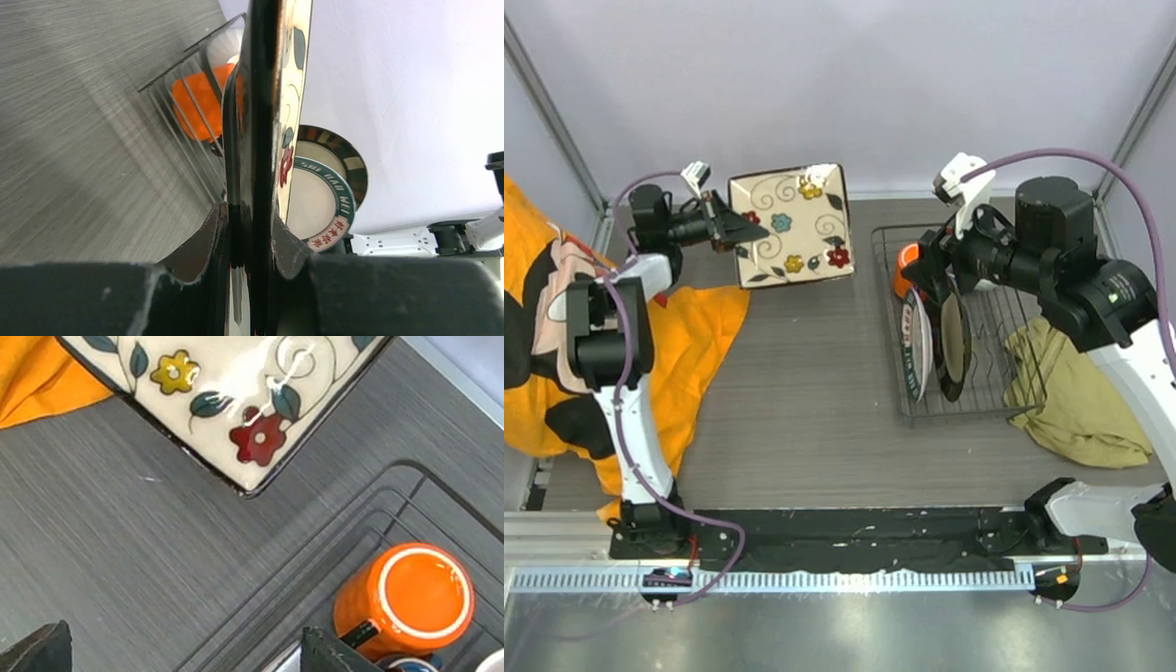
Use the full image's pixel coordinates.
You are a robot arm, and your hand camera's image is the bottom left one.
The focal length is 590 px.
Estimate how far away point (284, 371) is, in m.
0.397
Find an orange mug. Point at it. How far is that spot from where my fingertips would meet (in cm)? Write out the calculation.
Where the fingertips would meet: pixel (183, 640), depth ≈ 14.9 cm
Orange mug: pixel (405, 600), depth ≈ 43.3 cm
Ahead = object depth − fingertip depth = 43.3 − 14.9 = 28.4 cm
Right of the fingertips ≈ 15.9 cm
Down from the fingertips ≈ 0.5 cm
Straight-line distance = √(ahead² + right² + down²) = √(28.4² + 15.9² + 0.5²) = 32.6 cm
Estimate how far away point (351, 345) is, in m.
0.385
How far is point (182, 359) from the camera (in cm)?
41.7
